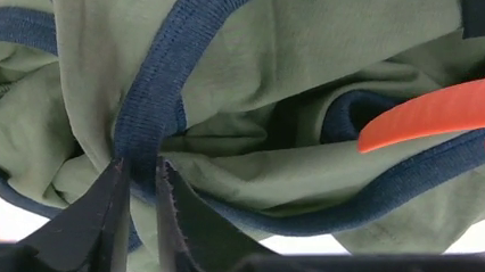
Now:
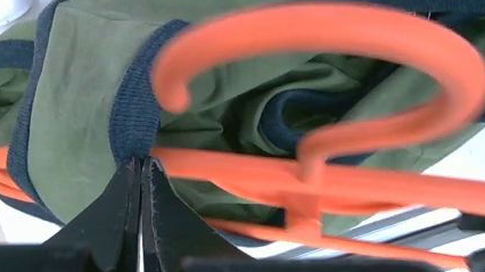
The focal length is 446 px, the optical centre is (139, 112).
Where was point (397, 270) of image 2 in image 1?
on the gripper
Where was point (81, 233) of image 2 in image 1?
on the gripper
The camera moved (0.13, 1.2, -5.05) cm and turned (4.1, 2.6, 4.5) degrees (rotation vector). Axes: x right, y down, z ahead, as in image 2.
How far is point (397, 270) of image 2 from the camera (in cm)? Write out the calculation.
Match in image 1: it moves with the camera, so can't triangulate
Estimated depth ≈ 3.3 cm
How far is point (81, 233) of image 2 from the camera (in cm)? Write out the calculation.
Match in image 1: it moves with the camera, so can't triangulate
Estimated depth ≈ 8.4 cm
